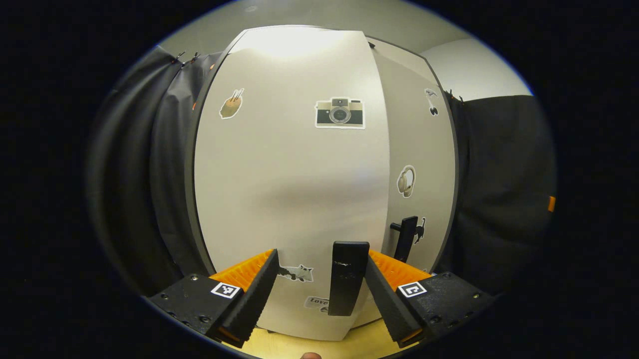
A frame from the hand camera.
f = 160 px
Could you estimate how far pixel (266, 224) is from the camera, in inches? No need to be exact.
6in
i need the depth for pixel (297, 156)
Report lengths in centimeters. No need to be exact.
15cm
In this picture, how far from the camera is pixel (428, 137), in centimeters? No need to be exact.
22cm
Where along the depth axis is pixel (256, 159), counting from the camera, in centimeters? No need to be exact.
15cm
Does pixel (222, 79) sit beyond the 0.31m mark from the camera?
no
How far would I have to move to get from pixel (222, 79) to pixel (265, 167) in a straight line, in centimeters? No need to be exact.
18cm
